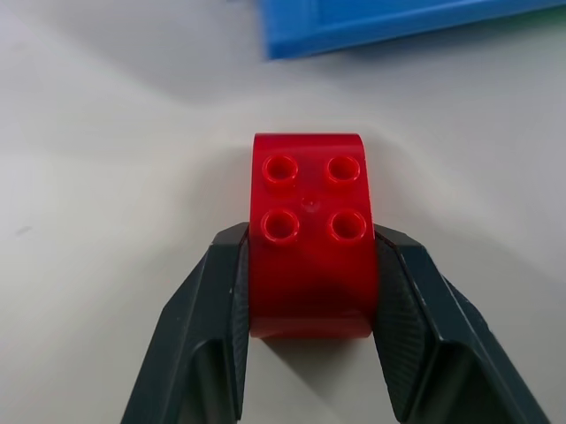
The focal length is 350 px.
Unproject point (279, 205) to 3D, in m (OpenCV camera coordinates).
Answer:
(-0.001, -0.002, 0.088)

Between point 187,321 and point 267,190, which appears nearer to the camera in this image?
point 187,321

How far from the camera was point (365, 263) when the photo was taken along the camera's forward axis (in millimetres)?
82

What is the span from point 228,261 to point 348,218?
0.032 m

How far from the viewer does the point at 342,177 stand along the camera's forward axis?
0.303 ft

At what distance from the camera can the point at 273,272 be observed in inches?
3.26

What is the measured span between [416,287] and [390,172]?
0.046 meters

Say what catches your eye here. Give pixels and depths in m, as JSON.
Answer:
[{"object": "red block", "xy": [309, 231], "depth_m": 0.085}]

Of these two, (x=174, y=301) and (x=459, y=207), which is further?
(x=459, y=207)

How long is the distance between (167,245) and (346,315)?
5.4cm

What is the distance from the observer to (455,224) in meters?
0.101

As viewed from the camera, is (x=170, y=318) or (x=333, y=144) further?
(x=333, y=144)

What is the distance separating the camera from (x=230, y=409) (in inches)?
2.70

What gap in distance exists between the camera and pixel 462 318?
0.063 meters

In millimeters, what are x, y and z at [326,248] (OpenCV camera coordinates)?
(10, 8, 84)

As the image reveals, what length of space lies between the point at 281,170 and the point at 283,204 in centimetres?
1.0

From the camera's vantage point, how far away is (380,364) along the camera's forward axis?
0.285 ft

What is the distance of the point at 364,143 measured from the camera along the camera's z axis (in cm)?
10.7
